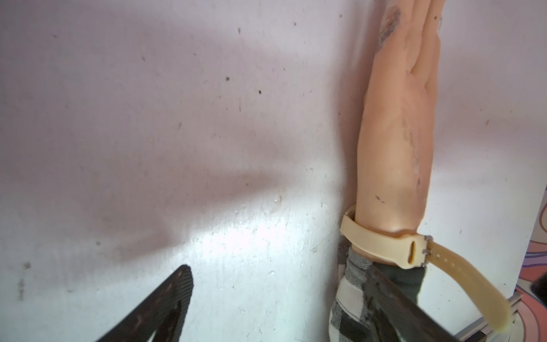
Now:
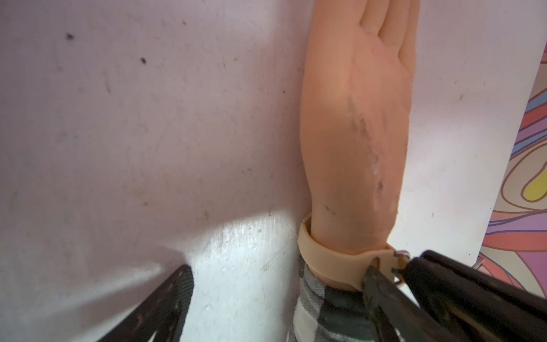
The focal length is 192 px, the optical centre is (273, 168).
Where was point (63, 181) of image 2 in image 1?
[208, 163]
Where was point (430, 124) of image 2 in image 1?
[456, 144]
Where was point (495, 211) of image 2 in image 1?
[533, 241]
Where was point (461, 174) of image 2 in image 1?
[491, 194]
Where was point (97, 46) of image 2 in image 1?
[239, 84]
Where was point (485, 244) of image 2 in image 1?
[522, 277]
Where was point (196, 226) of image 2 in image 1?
[272, 206]
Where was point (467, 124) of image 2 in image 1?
[495, 146]
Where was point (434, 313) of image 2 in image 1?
moved
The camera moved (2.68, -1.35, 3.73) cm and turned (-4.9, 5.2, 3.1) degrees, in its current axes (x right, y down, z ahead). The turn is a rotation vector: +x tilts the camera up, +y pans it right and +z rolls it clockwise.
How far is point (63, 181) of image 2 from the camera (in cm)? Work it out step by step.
Match in image 1: (208, 163)
Lens distortion: small
With the camera's turn undone = (208, 163) rotated by (4.9, -5.2, -3.1) degrees = (187, 150)
Parallax in x = 187 - 63 = 124 px
Pixels from centre = 187 - 273 = -86 px
Depth = (focal length · move right - pixels from centre · move ahead) / parallax = (192 · 2.68 - (-86) · 3.73) / 124 = (514.56 - (-320.78)) / 124 = 835.34 / 124 = 6.7 cm
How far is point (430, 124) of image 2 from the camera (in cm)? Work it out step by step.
Match in image 1: (456, 144)
Lens distortion: small
With the camera's turn undone = (456, 144) rotated by (4.9, -5.2, -3.1) degrees = (426, 121)
Parallax in x = 426 - 430 = -4 px, too small to triangulate
Depth ≈ 18.5 cm
